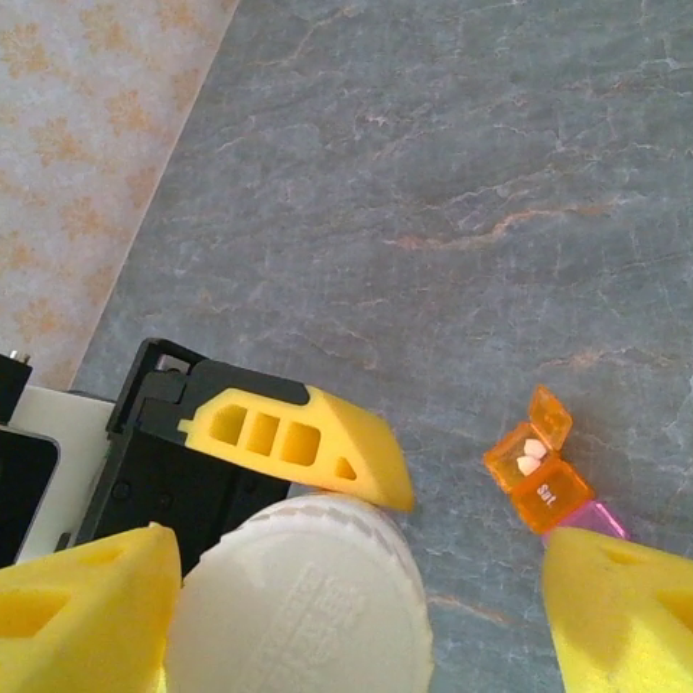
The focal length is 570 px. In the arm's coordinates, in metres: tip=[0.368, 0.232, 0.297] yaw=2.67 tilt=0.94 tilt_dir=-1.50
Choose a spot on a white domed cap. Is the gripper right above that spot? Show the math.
White domed cap: at (306, 598)
Spot straight below the gripper: (361, 554)
Offset right in the image ≈ -0.003 m
Offset up in the image ≈ -0.006 m
Image right, in the arm's axes = (cos(yaw), sin(yaw)) = (cos(2.67), sin(2.67)) = (-0.891, 0.454)
Image up, in the arm's axes = (-sin(yaw), cos(yaw)) = (-0.454, -0.891)
Move = offset right × image right + offset up × image up = -0.003 × (-0.891, 0.454) + (-0.006) × (-0.454, -0.891) = (0.005, 0.004) m
Goal = tip + move = (0.368, 0.232) + (0.005, 0.004) = (0.373, 0.236) m
Distance to move = √(0.005² + 0.004²) = 0.006 m
Lined up (within 0.02 m)? 0.006 < 0.02, so yes
